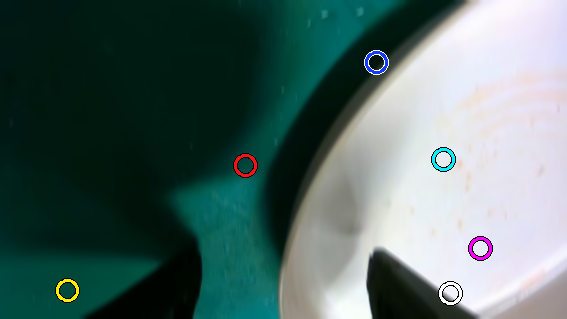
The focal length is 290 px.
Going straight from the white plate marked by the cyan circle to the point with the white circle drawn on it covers 7.9 centimeters.
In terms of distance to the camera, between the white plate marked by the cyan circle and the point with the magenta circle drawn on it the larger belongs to the point with the magenta circle drawn on it.
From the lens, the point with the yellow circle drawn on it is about 9.2 centimeters away.
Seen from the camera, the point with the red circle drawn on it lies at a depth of 8.5 centimeters.
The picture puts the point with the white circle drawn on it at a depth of 13.8 centimeters.
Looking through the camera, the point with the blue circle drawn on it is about 7.9 centimeters away.
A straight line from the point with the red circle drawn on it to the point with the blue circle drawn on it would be 4.7 centimeters long.
